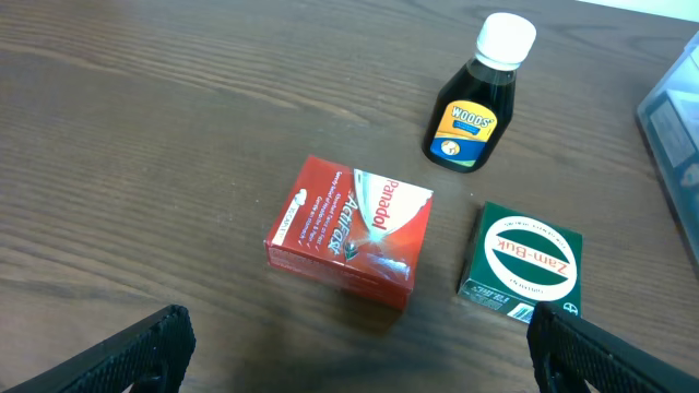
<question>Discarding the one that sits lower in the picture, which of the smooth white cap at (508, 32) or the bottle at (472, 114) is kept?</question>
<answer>The smooth white cap</answer>
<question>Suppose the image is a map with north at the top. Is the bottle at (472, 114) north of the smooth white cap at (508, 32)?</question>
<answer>No</answer>
